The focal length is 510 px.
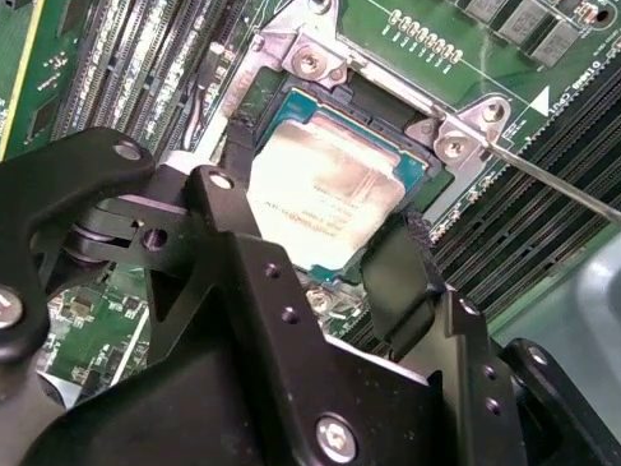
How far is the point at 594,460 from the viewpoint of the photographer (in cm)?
9.1

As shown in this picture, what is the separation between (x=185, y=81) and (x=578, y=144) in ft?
0.365

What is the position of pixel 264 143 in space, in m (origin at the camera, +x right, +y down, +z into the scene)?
(-0.013, -0.025, 0.140)

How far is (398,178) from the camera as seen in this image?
0.481 ft

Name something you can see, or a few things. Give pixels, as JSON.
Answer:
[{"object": "thin wire locking lever", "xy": [588, 199]}]

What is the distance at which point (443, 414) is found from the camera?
0.282 feet

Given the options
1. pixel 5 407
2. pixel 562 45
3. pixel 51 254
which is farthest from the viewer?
pixel 562 45

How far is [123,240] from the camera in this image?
3.99 inches

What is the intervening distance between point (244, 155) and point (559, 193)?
9.5cm

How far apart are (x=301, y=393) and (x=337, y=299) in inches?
4.53

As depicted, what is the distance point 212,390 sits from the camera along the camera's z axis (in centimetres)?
6.7

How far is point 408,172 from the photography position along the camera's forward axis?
14.7cm

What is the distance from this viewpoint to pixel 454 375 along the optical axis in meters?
0.092

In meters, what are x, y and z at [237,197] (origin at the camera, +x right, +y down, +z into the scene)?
(-0.015, -0.008, 0.107)

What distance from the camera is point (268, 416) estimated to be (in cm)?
6.4

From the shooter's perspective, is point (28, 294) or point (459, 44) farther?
point (459, 44)

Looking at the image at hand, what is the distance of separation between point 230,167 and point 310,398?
7.0cm

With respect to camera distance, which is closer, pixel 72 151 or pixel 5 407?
pixel 5 407
